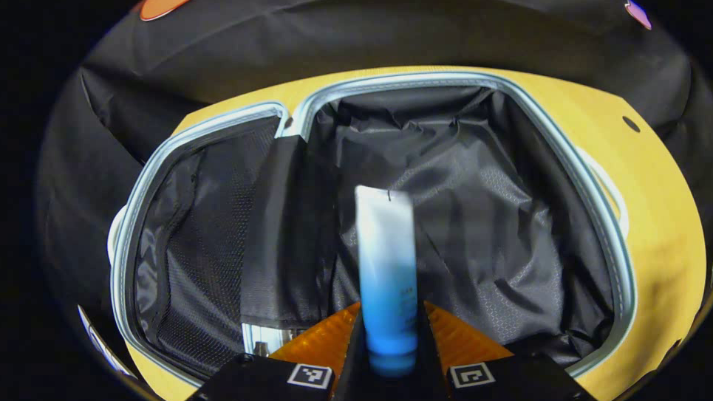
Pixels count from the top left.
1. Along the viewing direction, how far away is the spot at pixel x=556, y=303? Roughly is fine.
128 millimetres.
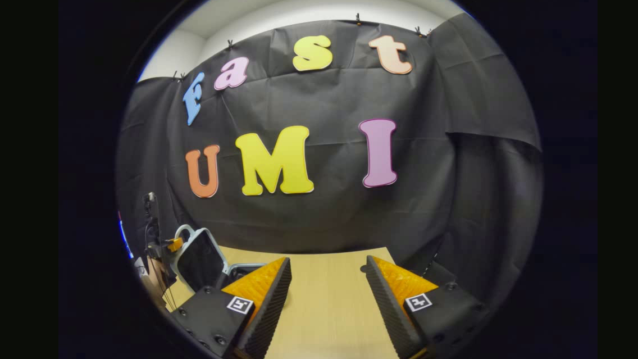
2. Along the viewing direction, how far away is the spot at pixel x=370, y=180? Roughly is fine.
714 millimetres.
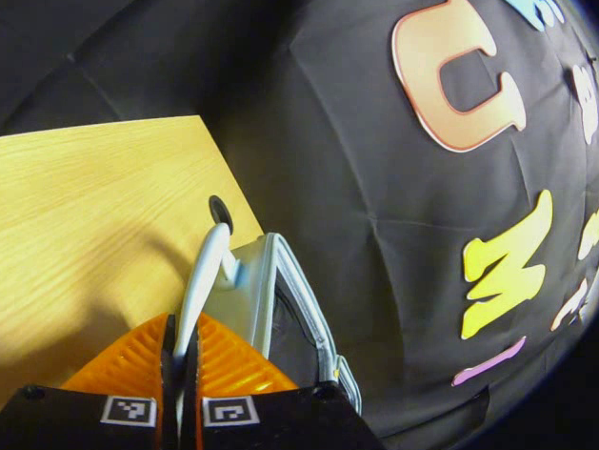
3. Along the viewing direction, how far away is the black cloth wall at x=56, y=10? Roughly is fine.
232 millimetres.
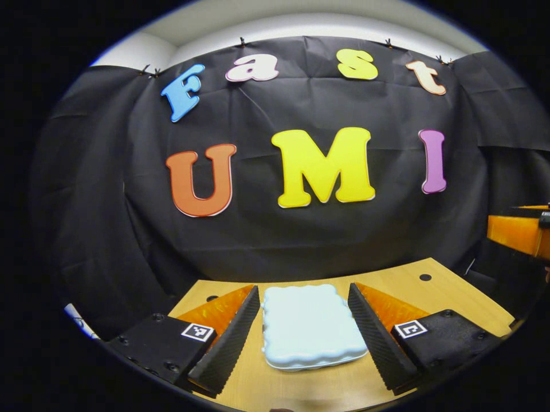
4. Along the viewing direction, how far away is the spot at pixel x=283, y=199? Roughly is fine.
618 millimetres.
